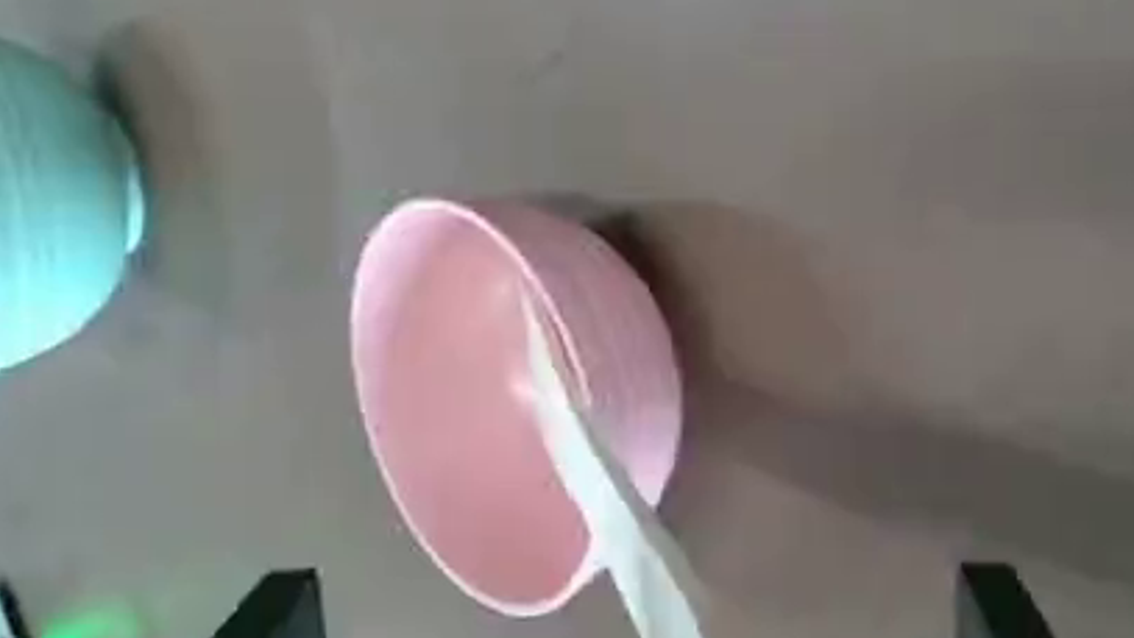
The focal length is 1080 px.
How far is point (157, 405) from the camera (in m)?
0.67
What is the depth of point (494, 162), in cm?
37.0
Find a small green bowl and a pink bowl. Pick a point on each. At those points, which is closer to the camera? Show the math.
Small green bowl: at (9, 176), depth ≈ 52.8 cm
Pink bowl: at (447, 271), depth ≈ 33.8 cm
Comparison: 33.8 < 52.8
Closer to the camera: pink bowl
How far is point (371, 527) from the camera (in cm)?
48.4
